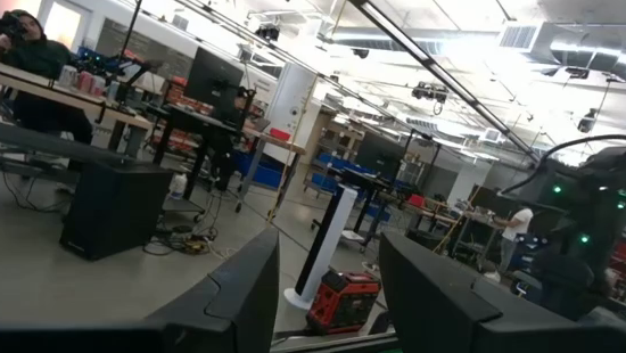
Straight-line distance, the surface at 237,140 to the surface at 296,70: 5.0 feet.
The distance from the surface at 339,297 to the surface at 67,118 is 7.3 feet.
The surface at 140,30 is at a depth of 13.4 feet.
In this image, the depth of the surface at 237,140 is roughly 10.3 feet.
